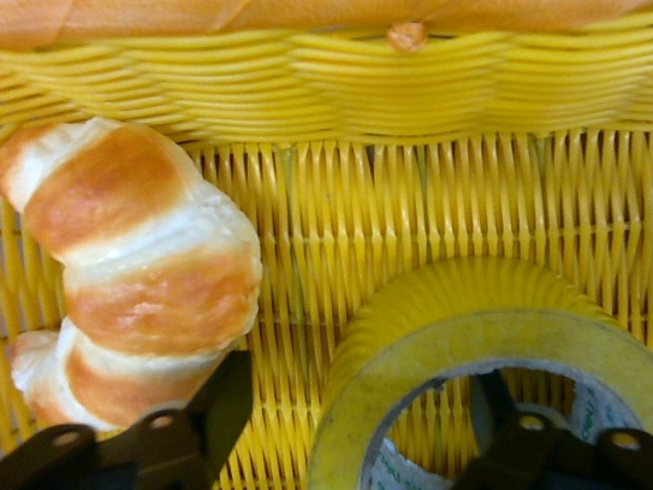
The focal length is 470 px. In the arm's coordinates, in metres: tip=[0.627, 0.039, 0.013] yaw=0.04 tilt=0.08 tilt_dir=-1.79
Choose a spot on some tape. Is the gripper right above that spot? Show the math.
Tape: pixel (481, 332)
Going straight down, the gripper lands at: (359, 387)
Offset right in the image ≈ 0.036 m
Offset up in the image ≈ 0.037 m
Image right, in the arm's axes = (cos(yaw), sin(yaw)) = (cos(0.04), sin(0.04)) = (0.999, 0.040)
Image up, in the arm's axes = (-sin(yaw), cos(yaw)) = (-0.040, 0.999)
Move = offset right × image right + offset up × image up = 0.036 × (0.999, 0.040) + 0.037 × (-0.040, 0.999) = (0.034, 0.038) m
New position = tip + move = (0.627, 0.039) + (0.034, 0.038) = (0.661, 0.077) m
Distance to move = √(0.034² + 0.038²) = 0.051 m
Lined up (within 0.02 m)? 0.051 ≥ 0.02, so no
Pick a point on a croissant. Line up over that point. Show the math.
Croissant: pixel (131, 278)
Going straight down, the gripper lands at: (359, 387)
Offset right in the image ≈ -0.054 m
Offset up in the image ≈ 0.052 m
Image right, in the arm's axes = (cos(yaw), sin(yaw)) = (cos(0.04), sin(0.04)) = (0.999, 0.040)
Image up, in the arm's axes = (-sin(yaw), cos(yaw)) = (-0.040, 0.999)
Move = offset right × image right + offset up × image up = -0.054 × (0.999, 0.040) + 0.052 × (-0.040, 0.999) = (-0.056, 0.050) m
New position = tip + move = (0.627, 0.039) + (-0.056, 0.050) = (0.571, 0.089) m
Distance to move = √((-0.056)² + 0.050²) = 0.075 m
Lined up to begin with (within 0.02 m)? 0.075 ≥ 0.02, so no
